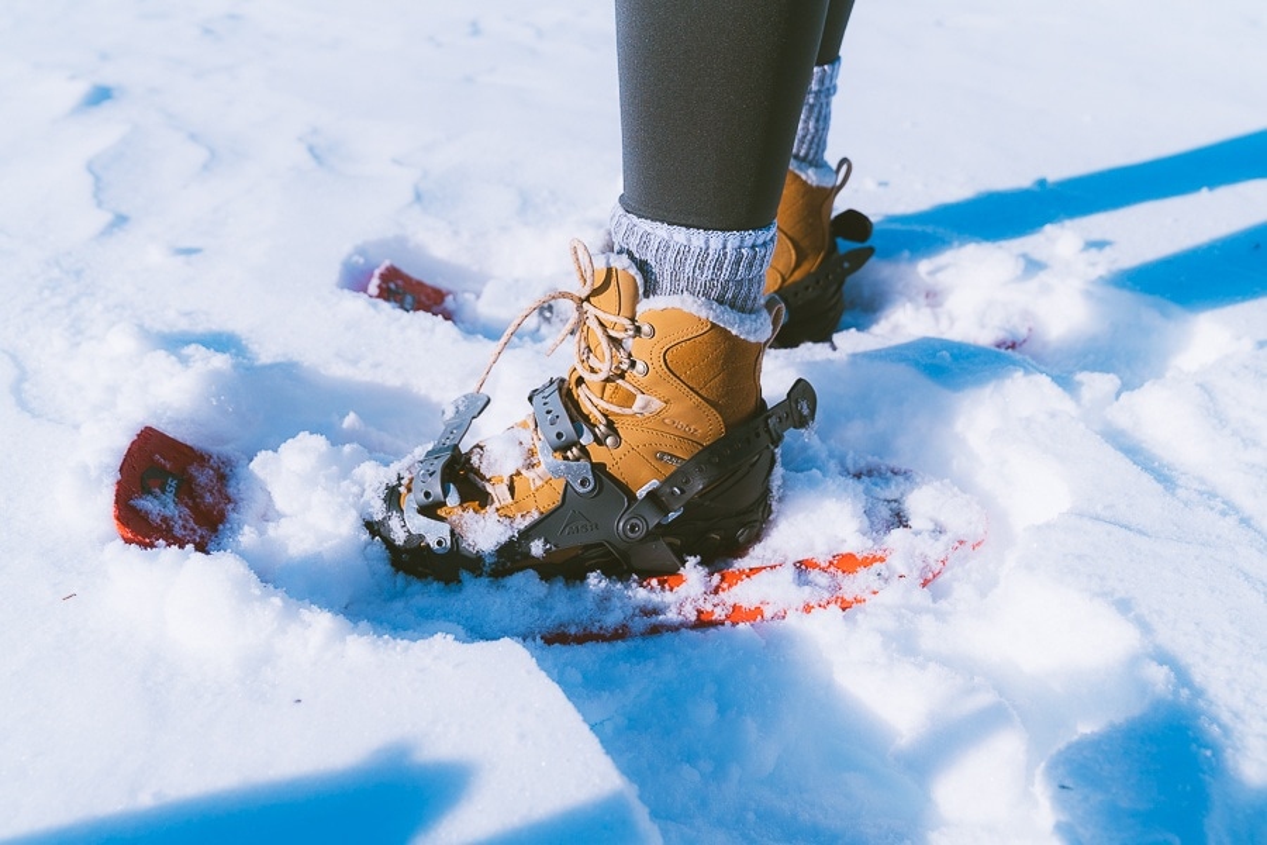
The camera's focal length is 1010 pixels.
How far does the camera sit from the ribbed sock cuff at pixel <696, 259>? Answer in inches. Depth: 27.1 inches.
Does the spot at pixel <901, 607> lie farther from the camera than the spot at pixel <180, 385>? No.
Of the two, the spot at pixel <48, 365> and the spot at pixel <1162, 540>, which one is farther back? I'd go with the spot at pixel <48, 365>.
Between the ribbed sock cuff at pixel <696, 259> and the tan hiking boot at pixel <607, 449>, how far is it? Answer in inches. It comes to 6.3 inches.
Camera distance of the tan hiking boot at pixel <607, 449>? Answer in inches. It's roughly 29.8 inches from the lens.
Next, the distance between the spot at pixel <1162, 540> and the spot at pixel <48, 365>. Answer in inches. roughly 38.0 inches
How long would a straight line from the spot at pixel <901, 607> to the spot at pixel <180, 385> be? Answer in inches. Roughly 25.3 inches in a straight line.
